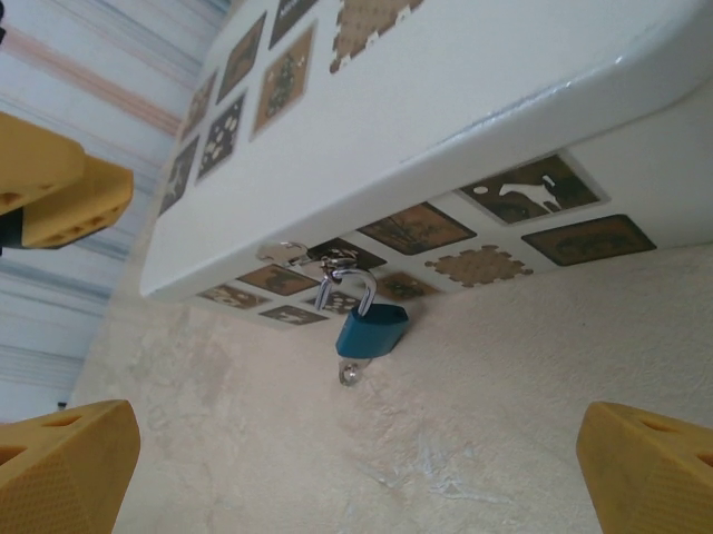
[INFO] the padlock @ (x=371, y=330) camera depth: 0.178 m
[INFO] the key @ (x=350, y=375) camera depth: 0.210 m
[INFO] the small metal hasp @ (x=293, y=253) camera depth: 0.145 m
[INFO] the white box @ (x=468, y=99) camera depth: 0.087 m
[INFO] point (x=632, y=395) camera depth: 0.123 m
